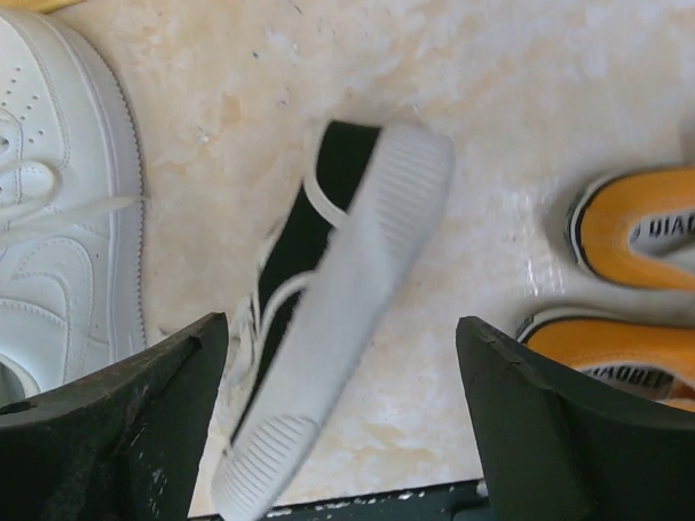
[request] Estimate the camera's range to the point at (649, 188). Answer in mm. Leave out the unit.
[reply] 210
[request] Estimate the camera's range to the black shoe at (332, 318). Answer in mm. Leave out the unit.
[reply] 208
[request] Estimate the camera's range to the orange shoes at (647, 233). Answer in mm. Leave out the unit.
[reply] 240
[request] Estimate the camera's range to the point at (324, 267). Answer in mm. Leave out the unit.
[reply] 212
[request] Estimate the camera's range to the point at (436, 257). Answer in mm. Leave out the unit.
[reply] 282
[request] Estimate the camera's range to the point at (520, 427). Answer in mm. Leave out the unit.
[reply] 97
